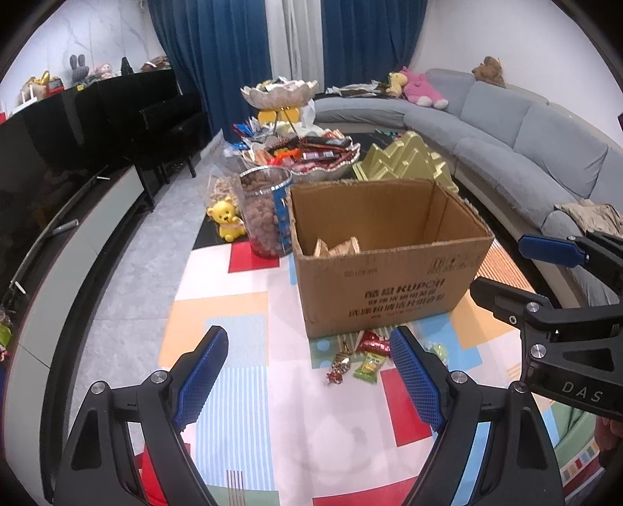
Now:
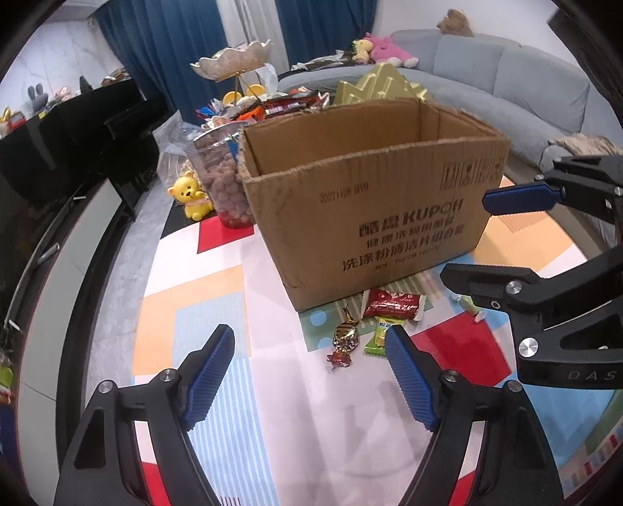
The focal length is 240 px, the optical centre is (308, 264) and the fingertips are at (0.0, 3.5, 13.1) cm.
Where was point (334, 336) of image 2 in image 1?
[333, 361]
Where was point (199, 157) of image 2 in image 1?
[243, 192]
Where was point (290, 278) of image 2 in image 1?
[311, 316]
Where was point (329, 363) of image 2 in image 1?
[327, 379]
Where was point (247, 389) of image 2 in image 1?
[261, 389]
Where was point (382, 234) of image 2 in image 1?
[380, 297]
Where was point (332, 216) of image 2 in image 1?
[349, 285]
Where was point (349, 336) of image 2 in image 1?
[344, 362]
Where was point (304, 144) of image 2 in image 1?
[336, 210]
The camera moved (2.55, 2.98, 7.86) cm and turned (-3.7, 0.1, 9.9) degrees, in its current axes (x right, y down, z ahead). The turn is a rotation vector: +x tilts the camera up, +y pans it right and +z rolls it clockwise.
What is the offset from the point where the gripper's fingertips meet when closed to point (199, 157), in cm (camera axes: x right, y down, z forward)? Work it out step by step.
Match in image 1: (243, 192)
Lens distortion: too large to triangulate
Depth by eye ≈ 25.7 cm
Right of the camera ≈ -13.7 cm
Down from the camera ≈ -13.5 cm
From the fingertips = (right, down, depth) − fingertips = (-13.7, -13.5, 25.7) − (0.0, 3.5, 13.1) = (-13.7, -17.0, 12.6) cm
Between the fingers? no
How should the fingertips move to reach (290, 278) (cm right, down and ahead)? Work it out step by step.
Match in image 1: (311, 316)
Lens distortion: small
With the camera's turn undone = (311, 316) rotated by (3.7, -0.1, -9.9) degrees = (318, 299)
Disparity in x = 318 − 290 = 28 px
Pixels from centre = 318 − 308 = 10 px
Depth = (focal length × move right − pixels from centre × move ahead) ÷ disparity = (240 × 2.55 − 10 × 7.86) ÷ 28 = (612 − 78.6) ÷ 28 = 533.4 ÷ 28 = 19.1 cm
Right of the camera = (x − centre x) × depth ÷ focal length = (290 − 308) × 19.1 ÷ 240 = -1.4 cm
Down from the camera = (y − centre y) × depth ÷ focal length = (278 − 264) × 19.1 ÷ 240 = 1.1 cm
From the fingertips = (right, down, depth) − fingertips = (-1.4, 1.1, 19.1) − (0.0, 3.5, 13.1) = (-1.4, -2.4, 6.0) cm
Between the fingers? no
